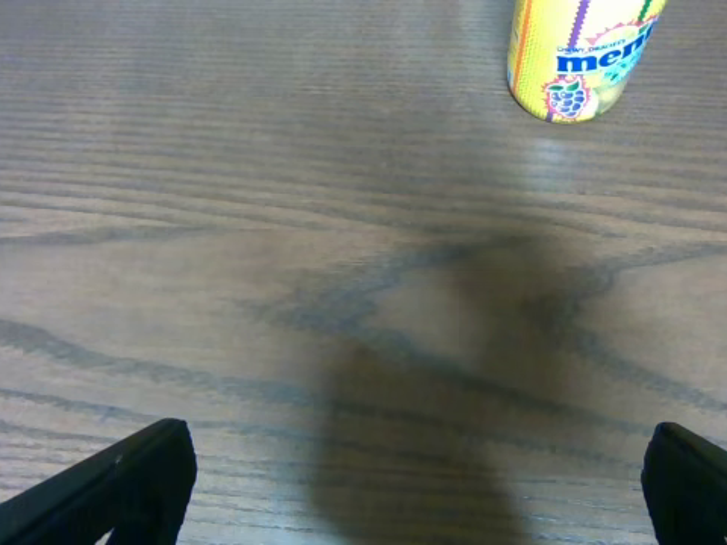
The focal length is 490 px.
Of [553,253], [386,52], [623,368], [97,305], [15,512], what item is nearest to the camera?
[15,512]

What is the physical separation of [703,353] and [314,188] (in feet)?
0.588

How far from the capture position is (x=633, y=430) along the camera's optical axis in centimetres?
17.5

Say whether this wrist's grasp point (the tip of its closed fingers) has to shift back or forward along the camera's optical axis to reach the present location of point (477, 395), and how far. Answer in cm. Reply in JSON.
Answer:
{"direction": "forward", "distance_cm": 9.4}

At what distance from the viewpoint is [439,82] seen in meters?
0.243

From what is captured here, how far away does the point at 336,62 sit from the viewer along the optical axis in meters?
0.257

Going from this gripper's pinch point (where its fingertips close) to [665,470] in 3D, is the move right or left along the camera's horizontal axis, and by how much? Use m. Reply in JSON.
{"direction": "right", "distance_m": 0.044}

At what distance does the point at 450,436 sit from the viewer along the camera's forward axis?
186 mm

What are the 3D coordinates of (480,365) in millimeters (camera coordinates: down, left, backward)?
(37, -47, -193)

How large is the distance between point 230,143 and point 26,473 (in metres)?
0.163

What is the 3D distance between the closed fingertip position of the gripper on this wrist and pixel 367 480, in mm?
101

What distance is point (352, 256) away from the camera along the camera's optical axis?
8.57 inches

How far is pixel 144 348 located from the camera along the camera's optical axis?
0.217 meters

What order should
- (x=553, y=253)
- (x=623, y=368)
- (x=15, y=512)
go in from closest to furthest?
(x=15, y=512) < (x=623, y=368) < (x=553, y=253)

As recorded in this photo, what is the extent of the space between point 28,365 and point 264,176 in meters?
0.129

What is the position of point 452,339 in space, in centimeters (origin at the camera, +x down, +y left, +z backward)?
(2.7, -3.6, -19.8)

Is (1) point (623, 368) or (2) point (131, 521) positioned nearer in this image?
(2) point (131, 521)

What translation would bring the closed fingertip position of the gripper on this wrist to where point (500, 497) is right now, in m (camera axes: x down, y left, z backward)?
(0.049, -0.041, -0.081)

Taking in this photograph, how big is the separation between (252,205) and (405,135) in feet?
0.260

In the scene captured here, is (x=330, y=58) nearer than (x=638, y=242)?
No

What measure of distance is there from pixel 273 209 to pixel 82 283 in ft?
0.297

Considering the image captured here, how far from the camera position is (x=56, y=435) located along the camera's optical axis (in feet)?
0.688

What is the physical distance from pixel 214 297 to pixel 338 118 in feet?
0.340

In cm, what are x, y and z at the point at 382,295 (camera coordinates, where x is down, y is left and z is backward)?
(1.0, -0.9, -20.9)

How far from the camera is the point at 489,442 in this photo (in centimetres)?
18.2

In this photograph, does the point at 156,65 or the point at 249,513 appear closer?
the point at 249,513

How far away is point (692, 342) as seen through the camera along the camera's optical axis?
0.182 m
